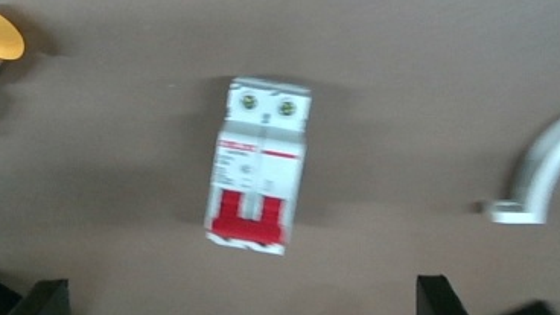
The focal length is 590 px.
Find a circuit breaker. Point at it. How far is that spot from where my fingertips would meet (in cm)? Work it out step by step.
Where the fingertips would meet: at (243, 288), depth ≈ 16.4 cm
Circuit breaker: at (260, 163), depth ≈ 25.0 cm
Forward = object depth - fingertip depth = 25.0 - 16.4 = 8.6 cm
Right of the fingertips ≈ 0.2 cm
Down from the fingertips ≈ -2.2 cm
Straight-line distance = sqrt(forward^2 + right^2 + down^2) = sqrt(8.6^2 + 0.2^2 + (-2.2)^2) = 8.9 cm
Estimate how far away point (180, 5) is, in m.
0.305
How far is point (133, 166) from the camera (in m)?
0.318
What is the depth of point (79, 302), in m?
0.331
